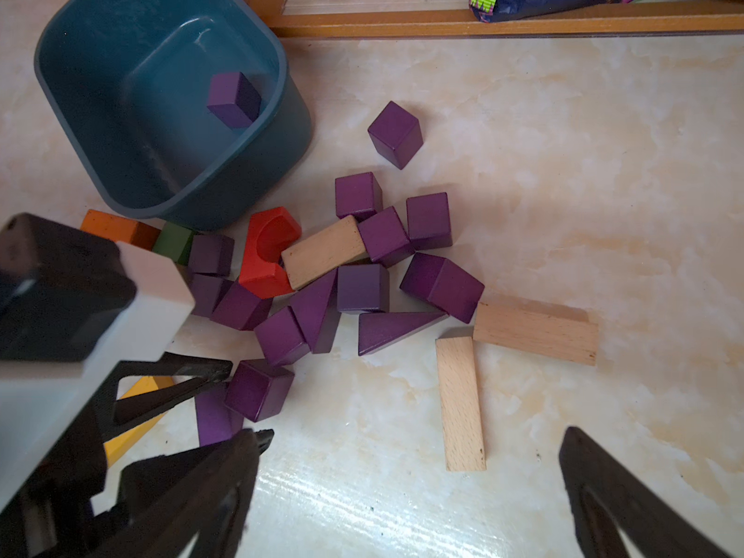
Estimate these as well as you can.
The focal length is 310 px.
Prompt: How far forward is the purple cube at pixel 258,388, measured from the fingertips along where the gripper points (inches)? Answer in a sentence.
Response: In the gripper's forward direction, the gap from the tips to the purple cube at pixel 258,388 measures 3.6 inches.

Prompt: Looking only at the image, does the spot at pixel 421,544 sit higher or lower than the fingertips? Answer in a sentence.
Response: The spot at pixel 421,544 is lower in the image.

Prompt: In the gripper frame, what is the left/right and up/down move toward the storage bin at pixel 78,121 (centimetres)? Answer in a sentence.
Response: The sideways and vertical offset from the gripper's axis to the storage bin at pixel 78,121 is 27.0 centimetres to the left and 7.5 centimetres up.

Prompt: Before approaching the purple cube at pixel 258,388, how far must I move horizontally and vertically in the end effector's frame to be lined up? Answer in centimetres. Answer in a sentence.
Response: The in-plane displacement from the gripper axis to the purple cube at pixel 258,388 amounts to 10.0 centimetres to the left and 7.3 centimetres down.

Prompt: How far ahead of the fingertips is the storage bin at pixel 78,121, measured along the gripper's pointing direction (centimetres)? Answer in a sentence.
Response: In the gripper's forward direction, the gap from the tips to the storage bin at pixel 78,121 measures 21.4 centimetres.

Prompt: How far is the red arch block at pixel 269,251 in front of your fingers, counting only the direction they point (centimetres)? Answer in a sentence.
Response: For the fingertips to be even with the red arch block at pixel 269,251, the arm must advance 15.9 centimetres.

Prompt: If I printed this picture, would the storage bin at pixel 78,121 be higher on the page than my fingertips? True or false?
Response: True.

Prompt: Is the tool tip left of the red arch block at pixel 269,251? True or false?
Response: False

